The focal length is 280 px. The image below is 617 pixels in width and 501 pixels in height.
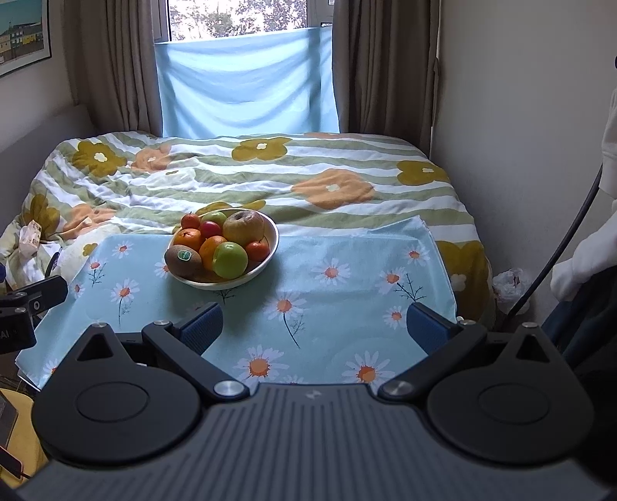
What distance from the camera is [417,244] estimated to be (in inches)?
20.15

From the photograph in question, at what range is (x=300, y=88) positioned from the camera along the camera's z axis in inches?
61.40

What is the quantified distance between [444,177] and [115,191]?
142.5 cm

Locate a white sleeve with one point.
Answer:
[586, 251]

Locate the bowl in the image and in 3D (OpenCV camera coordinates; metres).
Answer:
(270, 253), at (-0.066, 0.026, 0.457)

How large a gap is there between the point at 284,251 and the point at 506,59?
3.251 feet

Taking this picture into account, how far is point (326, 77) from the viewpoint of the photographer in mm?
1511

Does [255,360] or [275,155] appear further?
[275,155]

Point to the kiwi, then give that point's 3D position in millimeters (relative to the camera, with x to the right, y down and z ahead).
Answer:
(183,260), at (-196, 37, 407)

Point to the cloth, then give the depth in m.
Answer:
[347,270], 0.468 m

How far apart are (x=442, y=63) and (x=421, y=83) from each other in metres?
0.183

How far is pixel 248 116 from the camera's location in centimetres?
164.5

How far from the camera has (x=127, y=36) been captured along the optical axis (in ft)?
3.576

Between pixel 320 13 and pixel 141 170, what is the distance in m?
1.302

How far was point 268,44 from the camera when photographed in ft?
4.537

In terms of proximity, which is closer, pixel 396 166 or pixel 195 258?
pixel 195 258

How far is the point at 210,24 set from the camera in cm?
129.7

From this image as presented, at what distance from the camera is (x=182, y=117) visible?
5.344 ft

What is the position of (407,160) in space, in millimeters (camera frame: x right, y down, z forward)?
(429, -342, 1211)

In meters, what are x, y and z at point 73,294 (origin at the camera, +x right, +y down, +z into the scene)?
(-0.451, 0.109, 0.395)

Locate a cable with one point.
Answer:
(559,247)

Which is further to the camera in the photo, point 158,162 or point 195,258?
point 158,162
